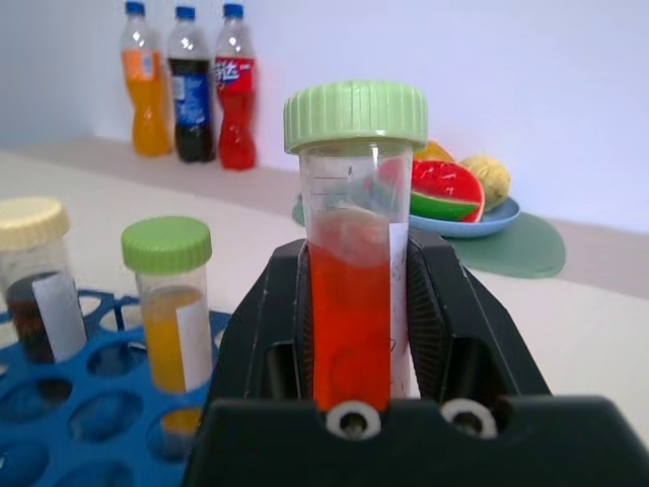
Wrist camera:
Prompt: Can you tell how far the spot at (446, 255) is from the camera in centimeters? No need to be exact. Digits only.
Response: 8

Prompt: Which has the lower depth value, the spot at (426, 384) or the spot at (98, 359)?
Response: spot at (426, 384)

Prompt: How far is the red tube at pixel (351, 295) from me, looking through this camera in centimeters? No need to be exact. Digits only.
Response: 9

